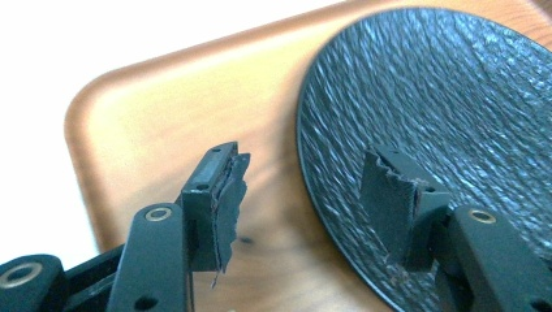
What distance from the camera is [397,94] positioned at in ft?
0.61

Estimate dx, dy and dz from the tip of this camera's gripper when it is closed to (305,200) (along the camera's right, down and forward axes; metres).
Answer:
(0.007, 0.017, 0.043)

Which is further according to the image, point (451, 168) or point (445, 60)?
point (445, 60)

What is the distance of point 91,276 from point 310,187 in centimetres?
11.0

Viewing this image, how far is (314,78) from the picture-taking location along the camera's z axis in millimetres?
177

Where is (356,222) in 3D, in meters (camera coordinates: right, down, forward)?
(0.043, 0.036, 0.153)

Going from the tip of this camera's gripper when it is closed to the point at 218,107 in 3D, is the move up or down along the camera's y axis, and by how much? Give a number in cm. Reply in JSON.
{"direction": "up", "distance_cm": 3.8}

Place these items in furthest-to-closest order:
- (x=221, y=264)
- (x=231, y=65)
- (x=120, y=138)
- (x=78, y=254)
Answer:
(x=231, y=65) > (x=120, y=138) > (x=78, y=254) > (x=221, y=264)

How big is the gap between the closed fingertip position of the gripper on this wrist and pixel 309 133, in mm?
57

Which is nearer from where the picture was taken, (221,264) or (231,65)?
(221,264)

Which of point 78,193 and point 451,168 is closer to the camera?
point 78,193

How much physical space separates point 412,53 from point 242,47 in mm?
116

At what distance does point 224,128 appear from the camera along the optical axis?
0.552 ft

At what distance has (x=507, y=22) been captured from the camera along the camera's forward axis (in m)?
0.24

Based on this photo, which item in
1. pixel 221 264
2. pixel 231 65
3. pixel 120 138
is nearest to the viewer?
pixel 221 264

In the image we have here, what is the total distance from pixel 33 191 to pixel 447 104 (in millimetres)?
252

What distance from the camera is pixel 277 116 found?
0.577 ft

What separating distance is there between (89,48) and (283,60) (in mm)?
128

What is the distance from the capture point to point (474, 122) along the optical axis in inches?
7.40

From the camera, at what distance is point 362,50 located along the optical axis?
7.39 inches

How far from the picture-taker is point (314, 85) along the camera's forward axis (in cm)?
17.5

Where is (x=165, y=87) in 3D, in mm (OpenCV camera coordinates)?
(-68, -42, 174)

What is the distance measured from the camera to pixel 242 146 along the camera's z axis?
0.17 m

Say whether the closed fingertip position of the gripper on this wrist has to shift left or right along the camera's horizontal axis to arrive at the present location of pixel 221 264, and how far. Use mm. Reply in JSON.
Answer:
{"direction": "left", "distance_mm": 25}

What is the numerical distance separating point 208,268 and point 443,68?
0.20 metres

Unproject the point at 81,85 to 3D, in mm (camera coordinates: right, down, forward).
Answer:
(-121, -44, 173)

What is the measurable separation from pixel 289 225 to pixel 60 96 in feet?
0.51
